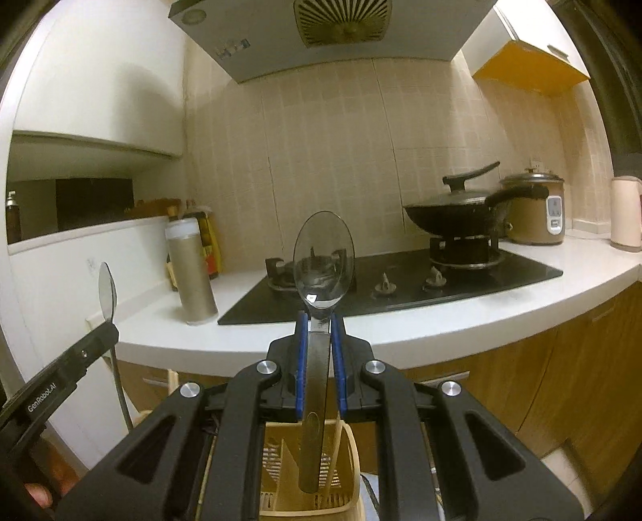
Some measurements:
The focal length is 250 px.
Prompt: So how far away from us is the spot at (302, 358) in this picture in inches? No need to be exact.
Response: 3

Prompt: i need the depth for the spot at (337, 71)
Answer in inches. No need to be exact.
Response: 29

Prompt: Depth check: is the spot at (322, 173) in front of the spot at (234, 301) from the camera's point of view?
Response: no

Prompt: Depth-wise, the spot at (361, 431) or the spot at (111, 216): which comes first?
Response: spot at (361, 431)

Prompt: Compute the norm of the vector from the spot at (337, 71) to the spot at (234, 301). Answer in inches. No need to be exact.
Response: 35

Prompt: How far is the spot at (200, 252) from me, looking through this camera in inches? No need to be exact.
Response: 17

